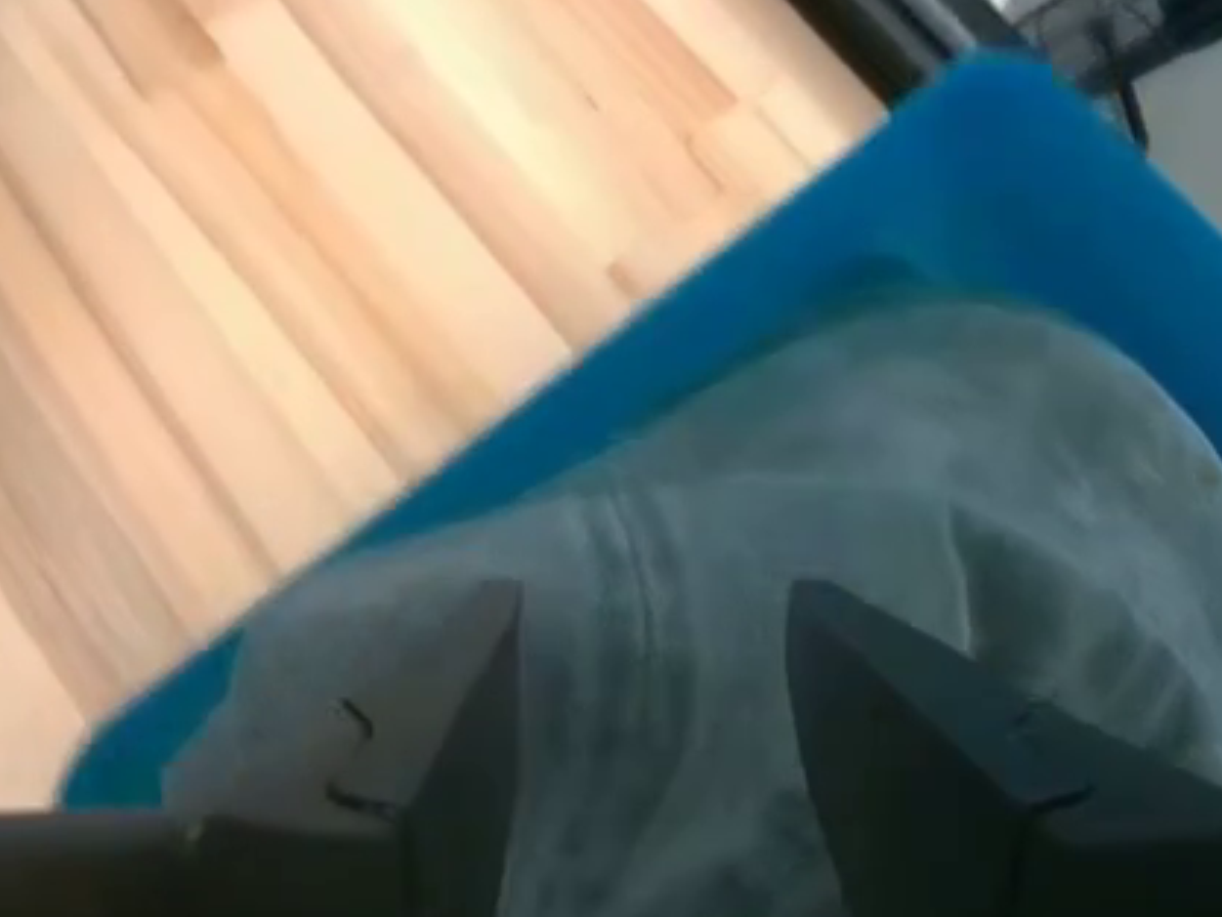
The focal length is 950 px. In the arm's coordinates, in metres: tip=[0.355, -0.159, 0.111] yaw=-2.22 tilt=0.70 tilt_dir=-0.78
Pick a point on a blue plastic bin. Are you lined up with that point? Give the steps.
Blue plastic bin: at (997, 188)
Where the gripper would land if lowered straight down: (561, 706)
Error right in the picture ≈ 0.106 m
Error up in the picture ≈ 0.126 m
Picture right, in the arm's axes = (cos(yaw), sin(yaw)) = (cos(-2.22), sin(-2.22)) = (-0.605, -0.797)
Picture up, in the arm's axes = (-sin(yaw), cos(yaw)) = (0.797, -0.605)
Move = error right × picture right + error up × picture up = 0.106 × (-0.605, -0.797) + 0.126 × (0.797, -0.605) = (0.036, -0.161) m
Goal = tip + move = (0.355, -0.159) + (0.036, -0.161) = (0.391, -0.320) m
Distance to move = √(0.036² + (-0.161)²) = 0.165 m
Lined up (within 0.02 m)? 0.165 ≥ 0.02, so no
